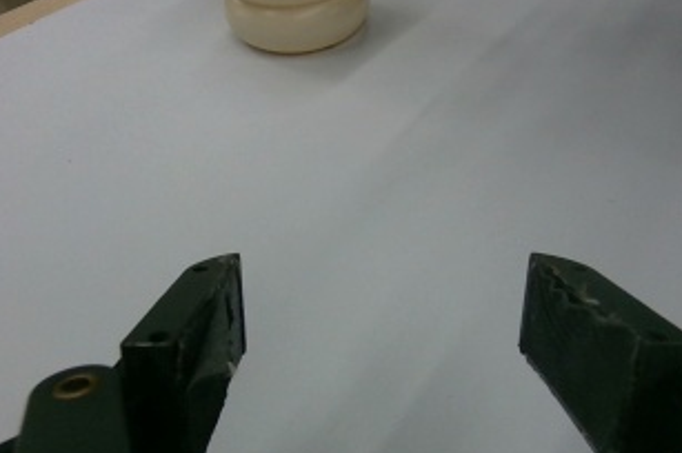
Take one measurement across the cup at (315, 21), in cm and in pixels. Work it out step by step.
Actual size ~ 9.3 cm
Endpoints: (227, 21), (365, 21)
Size in pixels = 365 - 227 = 138 px
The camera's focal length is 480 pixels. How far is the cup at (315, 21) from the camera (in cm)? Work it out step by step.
Depth = focal length * actual size / size in pixels = 480 * 9.3 / 138 = 32.3 cm
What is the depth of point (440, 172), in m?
0.254
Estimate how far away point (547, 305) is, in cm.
9.3
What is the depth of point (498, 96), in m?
0.295
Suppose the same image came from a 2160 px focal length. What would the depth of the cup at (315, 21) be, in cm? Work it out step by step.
Depth = focal length * actual size / size in pixels = 2160 * 9.3 / 138 = 145.6 cm
